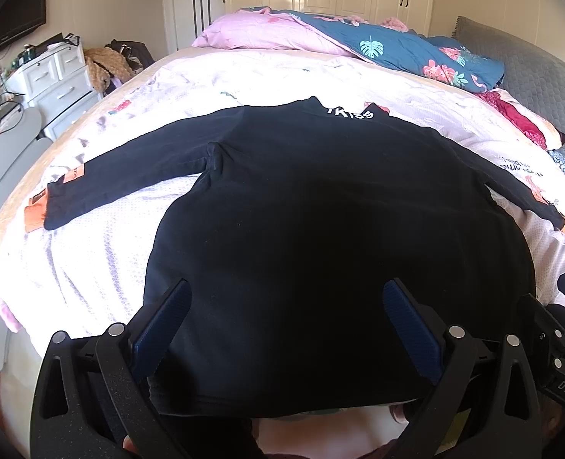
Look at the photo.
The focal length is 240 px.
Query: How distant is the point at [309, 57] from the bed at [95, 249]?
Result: 98.9 cm
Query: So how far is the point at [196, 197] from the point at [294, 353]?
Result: 15.7 cm
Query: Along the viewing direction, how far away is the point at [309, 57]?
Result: 78.1 cm
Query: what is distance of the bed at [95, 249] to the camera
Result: 18.7 cm
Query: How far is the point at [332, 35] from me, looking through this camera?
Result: 82.8 cm
